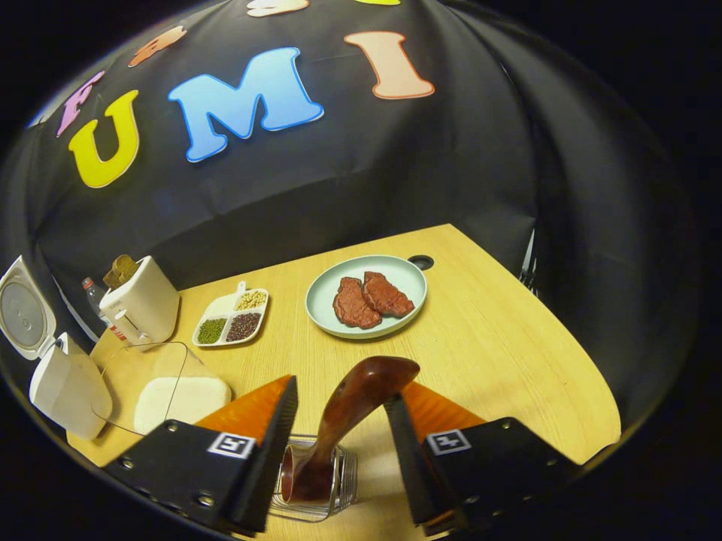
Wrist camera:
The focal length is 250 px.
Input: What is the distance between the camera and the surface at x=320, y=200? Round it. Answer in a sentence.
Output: From the viewpoint of this photo, the surface at x=320, y=200 is 0.54 m away.
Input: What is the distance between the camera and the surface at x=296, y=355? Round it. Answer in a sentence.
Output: From the viewpoint of this photo, the surface at x=296, y=355 is 0.33 m away.
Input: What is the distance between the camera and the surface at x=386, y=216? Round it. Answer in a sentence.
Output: From the viewpoint of this photo, the surface at x=386, y=216 is 0.59 m away.
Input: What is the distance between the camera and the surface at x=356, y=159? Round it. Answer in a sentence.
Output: From the viewpoint of this photo, the surface at x=356, y=159 is 0.50 m away.
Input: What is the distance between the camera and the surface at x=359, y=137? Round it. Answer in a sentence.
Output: From the viewpoint of this photo, the surface at x=359, y=137 is 0.47 m away.
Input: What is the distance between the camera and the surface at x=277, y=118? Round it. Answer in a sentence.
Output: From the viewpoint of this photo, the surface at x=277, y=118 is 0.41 m away.
